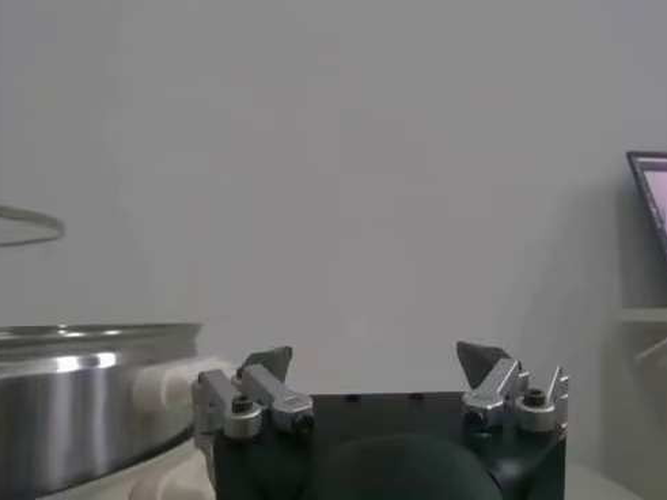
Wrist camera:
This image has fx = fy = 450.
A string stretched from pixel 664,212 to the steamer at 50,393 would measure 74.1 centimeters.
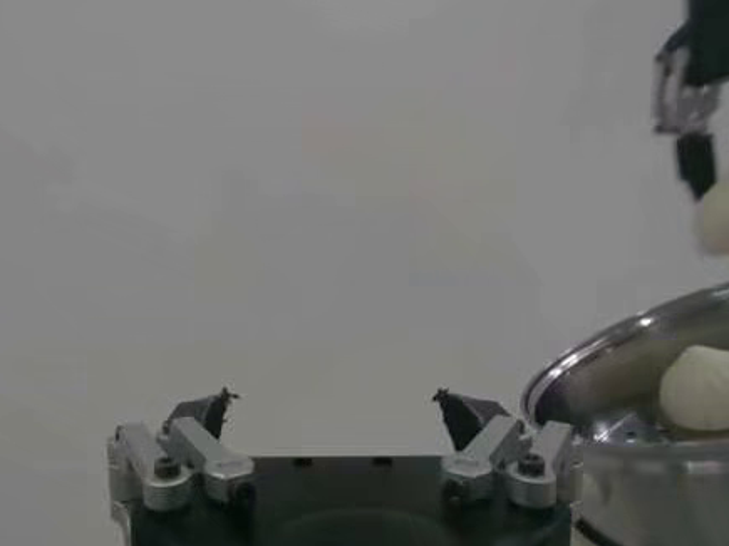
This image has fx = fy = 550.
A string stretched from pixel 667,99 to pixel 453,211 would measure 29.0 centimeters.
